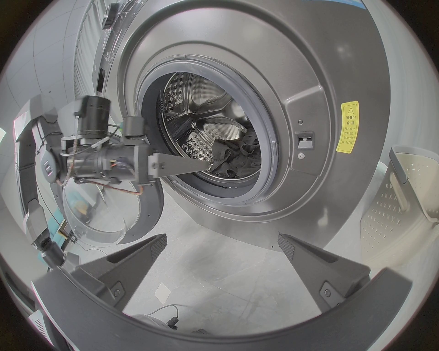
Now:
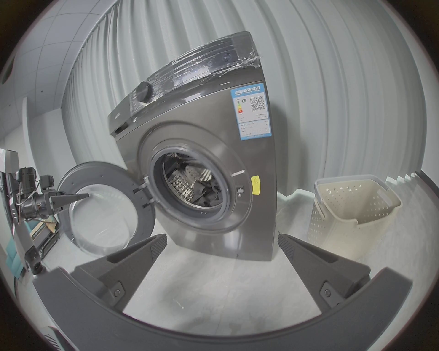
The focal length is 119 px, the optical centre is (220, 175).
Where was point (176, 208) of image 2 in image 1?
[185, 180]
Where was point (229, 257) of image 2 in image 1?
[260, 246]
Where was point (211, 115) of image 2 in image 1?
out of view
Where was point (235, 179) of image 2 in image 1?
[295, 112]
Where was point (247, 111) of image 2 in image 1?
out of view
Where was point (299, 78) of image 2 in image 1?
out of view
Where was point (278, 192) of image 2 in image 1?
hidden
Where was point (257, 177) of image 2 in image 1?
[355, 105]
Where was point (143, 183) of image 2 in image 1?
hidden
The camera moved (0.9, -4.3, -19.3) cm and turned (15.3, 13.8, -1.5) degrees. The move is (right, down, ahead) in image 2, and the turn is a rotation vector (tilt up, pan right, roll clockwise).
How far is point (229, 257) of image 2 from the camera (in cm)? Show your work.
Same point in image 1: (260, 246)
Lens distortion: too large to triangulate
Depth by eye ≈ 55.9 cm
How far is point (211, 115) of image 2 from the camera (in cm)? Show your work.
Same point in image 1: out of view, so can't triangulate
Depth by eye ≈ 25.4 cm
